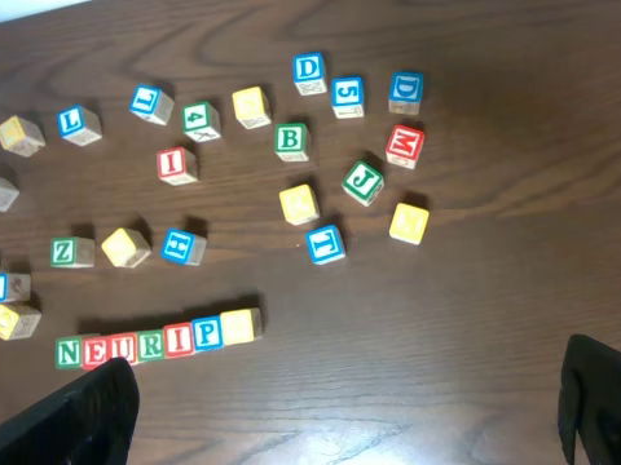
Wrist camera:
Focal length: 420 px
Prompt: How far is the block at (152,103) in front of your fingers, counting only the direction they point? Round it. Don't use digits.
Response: thirty-nine centimetres

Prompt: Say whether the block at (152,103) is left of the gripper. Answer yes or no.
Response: yes

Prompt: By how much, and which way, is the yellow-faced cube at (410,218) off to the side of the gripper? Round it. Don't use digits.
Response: right by seven centimetres

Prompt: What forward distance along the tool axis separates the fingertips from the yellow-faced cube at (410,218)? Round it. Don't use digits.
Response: twenty-nine centimetres

